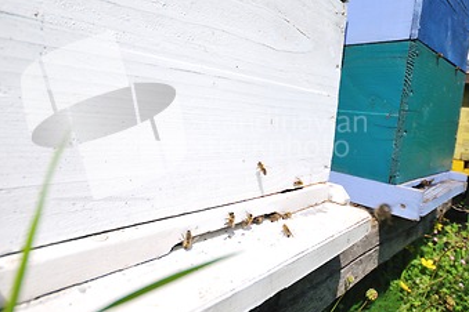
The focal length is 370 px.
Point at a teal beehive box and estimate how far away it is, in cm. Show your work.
Pixel: (396, 112)
Edge pixels: (382, 181), (411, 40)
Apparent size = √((411 - 382)² + (181 - 40)²) = 144 px
True size ≈ 31.1 cm
Distance from the camera = focal length · true size / apparent size = 370 · 31.1 / 144 = 79.9 cm
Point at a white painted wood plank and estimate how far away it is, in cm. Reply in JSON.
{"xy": [139, 242], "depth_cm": 38.3}
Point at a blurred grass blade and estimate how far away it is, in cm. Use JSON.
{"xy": [158, 285], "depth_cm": 23.9}
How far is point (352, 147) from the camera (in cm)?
81.2
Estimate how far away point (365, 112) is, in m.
0.788
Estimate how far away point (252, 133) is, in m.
0.508
